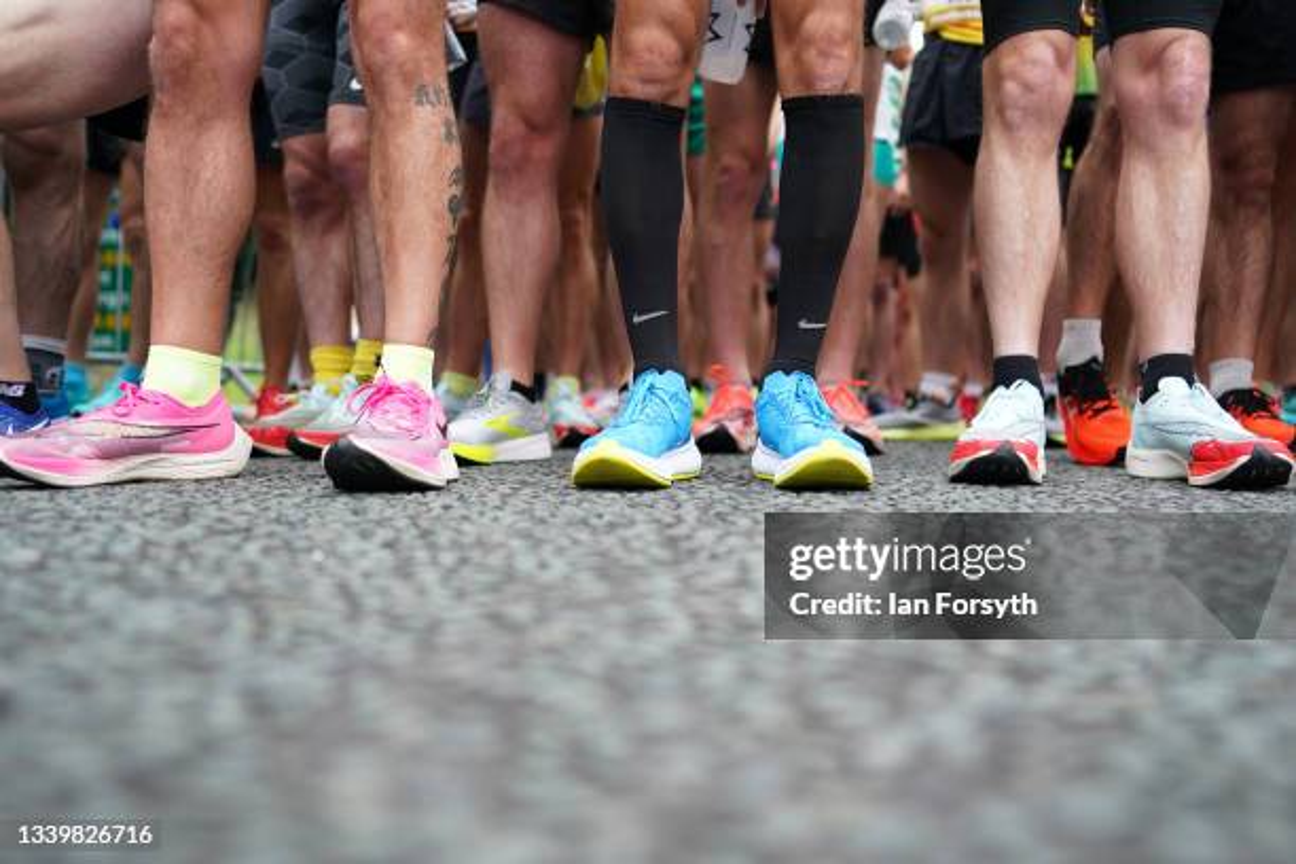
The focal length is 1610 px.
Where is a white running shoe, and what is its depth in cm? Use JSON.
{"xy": [1201, 443], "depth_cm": 202.5}
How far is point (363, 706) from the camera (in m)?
1.178
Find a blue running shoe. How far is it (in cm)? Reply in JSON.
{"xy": [644, 439], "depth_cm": 192.9}
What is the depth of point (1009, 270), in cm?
224.0
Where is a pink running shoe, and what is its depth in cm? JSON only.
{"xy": [392, 443], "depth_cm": 178.3}
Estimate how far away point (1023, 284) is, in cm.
223.0
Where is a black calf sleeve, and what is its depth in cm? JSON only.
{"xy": [816, 219], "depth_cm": 209.9}
